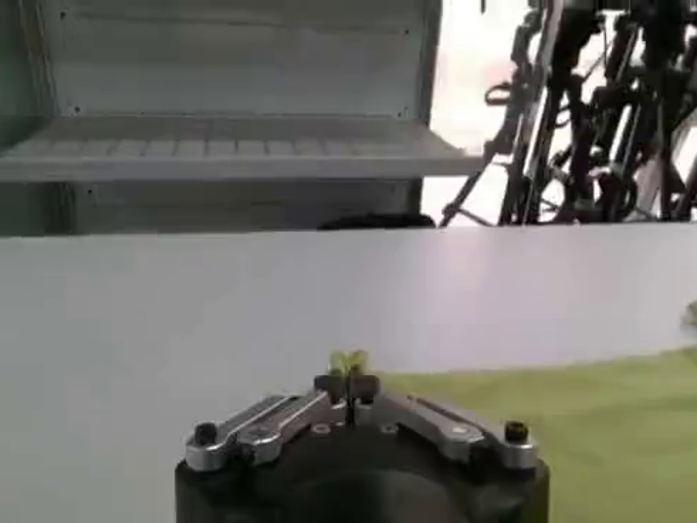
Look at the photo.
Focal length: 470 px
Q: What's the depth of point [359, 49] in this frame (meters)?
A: 1.153 m
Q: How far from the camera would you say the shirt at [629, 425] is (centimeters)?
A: 24.0 cm
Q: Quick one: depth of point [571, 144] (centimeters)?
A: 107.4 cm
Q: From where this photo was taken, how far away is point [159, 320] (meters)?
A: 0.285 m
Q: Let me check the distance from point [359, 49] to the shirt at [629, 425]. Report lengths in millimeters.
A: 1099 mm
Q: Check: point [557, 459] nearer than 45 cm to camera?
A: yes
